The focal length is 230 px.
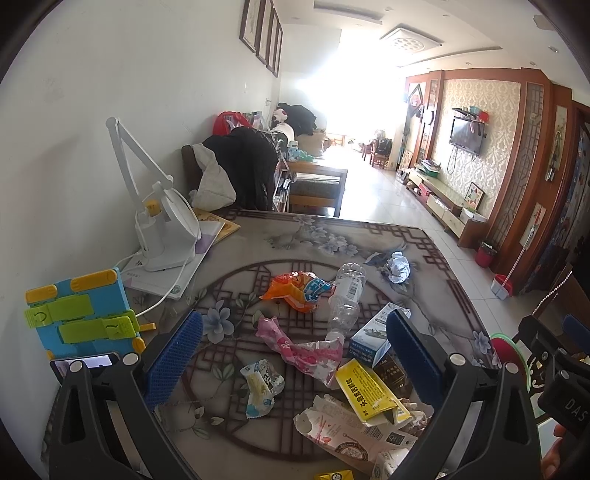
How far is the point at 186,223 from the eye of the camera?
0.49 meters

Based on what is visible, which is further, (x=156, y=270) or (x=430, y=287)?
(x=430, y=287)

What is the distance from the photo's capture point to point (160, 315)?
0.37 m

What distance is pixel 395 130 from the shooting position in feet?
13.42

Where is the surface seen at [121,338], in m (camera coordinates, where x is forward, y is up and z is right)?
(0.214, -0.116, -0.226)

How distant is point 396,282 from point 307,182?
1.72 metres

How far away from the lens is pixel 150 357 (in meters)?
0.06

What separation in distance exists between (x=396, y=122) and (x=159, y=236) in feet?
16.75

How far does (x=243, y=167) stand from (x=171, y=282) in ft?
1.69

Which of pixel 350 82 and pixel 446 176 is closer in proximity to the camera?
pixel 446 176

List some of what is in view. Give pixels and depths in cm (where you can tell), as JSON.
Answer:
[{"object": "pink wrapper", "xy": [302, 351], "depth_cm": 30.8}, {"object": "white desk lamp", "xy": [162, 222], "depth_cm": 48.0}, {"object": "orange snack bag", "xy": [295, 290], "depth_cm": 40.1}, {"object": "patterned table", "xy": [332, 236], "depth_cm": 64.5}, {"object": "blue-green toy stand", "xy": [81, 314]}, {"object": "clear plastic bottle", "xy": [345, 299]}]

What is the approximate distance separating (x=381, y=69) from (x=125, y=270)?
17.743ft

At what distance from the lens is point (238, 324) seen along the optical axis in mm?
380

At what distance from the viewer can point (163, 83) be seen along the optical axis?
44.4 cm

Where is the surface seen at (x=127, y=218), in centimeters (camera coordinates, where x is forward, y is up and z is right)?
(44.6, 7.5, -41.8)

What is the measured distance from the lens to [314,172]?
1983 millimetres

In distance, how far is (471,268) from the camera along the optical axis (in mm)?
1824

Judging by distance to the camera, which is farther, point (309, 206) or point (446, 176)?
point (446, 176)
